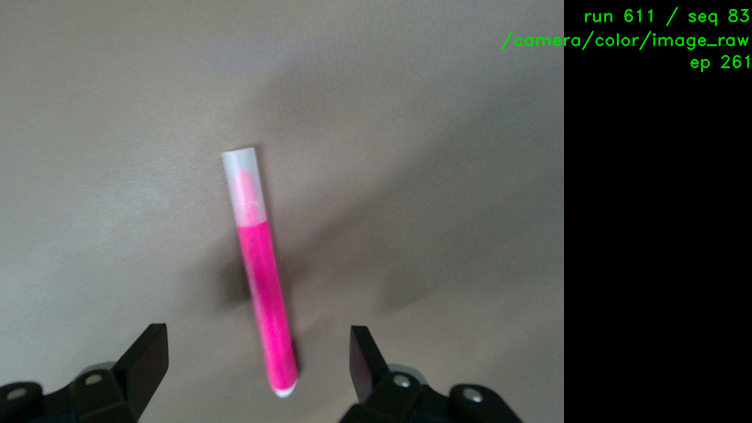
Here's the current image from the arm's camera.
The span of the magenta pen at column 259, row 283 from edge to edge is 1.6 centimetres.
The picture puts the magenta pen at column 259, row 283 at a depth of 16.9 centimetres.
